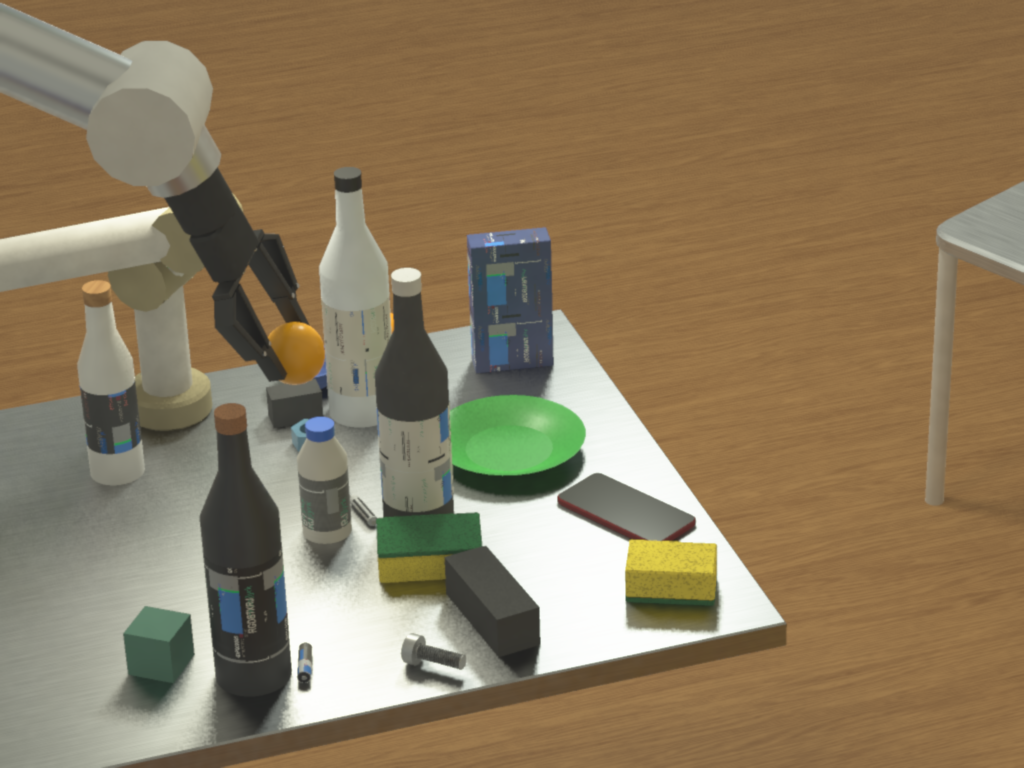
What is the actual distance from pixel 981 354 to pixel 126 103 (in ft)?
7.829

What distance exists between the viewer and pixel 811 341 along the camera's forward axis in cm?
465.9

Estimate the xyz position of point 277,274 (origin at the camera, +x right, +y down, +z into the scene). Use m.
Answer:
(-0.229, -0.107, 2.718)

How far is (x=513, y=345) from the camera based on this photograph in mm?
3233

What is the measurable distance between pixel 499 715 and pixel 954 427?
1024 millimetres

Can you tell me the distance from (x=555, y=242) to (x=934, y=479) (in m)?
1.063

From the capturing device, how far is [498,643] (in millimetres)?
2745

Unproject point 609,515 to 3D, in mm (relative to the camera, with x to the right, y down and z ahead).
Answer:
(104, 140, 2957)

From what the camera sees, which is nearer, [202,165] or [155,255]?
[202,165]

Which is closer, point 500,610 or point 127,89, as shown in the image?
point 127,89

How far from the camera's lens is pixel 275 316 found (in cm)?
478.7

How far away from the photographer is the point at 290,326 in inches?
107.34

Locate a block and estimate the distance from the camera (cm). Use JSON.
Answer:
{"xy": [294, 403], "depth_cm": 314.1}

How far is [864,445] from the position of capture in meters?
4.366

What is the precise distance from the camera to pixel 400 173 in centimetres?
526.5

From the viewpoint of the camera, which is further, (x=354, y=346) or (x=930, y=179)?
(x=930, y=179)

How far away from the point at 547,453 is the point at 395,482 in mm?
239

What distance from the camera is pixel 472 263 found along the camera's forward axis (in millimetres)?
3171
